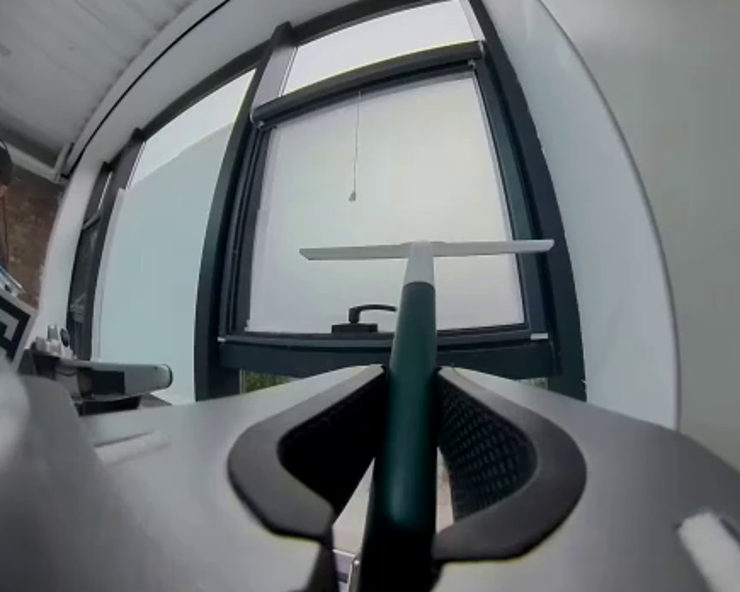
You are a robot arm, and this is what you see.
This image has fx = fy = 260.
Q: So how far away from us is the spot at pixel (388,429) in this picture?
A: The camera is separated from the spot at pixel (388,429) by 10.1 cm.
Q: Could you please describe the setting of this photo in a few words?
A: Indoors, facing large dark-framed windows
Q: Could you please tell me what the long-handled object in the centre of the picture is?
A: It is a squeegee with a dark green handle.
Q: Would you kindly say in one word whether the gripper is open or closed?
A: Closed
Q: What's nearer the camera in this picture, the spot at pixel (623,363) or the squeegee at (415,332)?
A: Of the spot at pixel (623,363) and the squeegee at (415,332), the shallower in depth is the squeegee at (415,332).
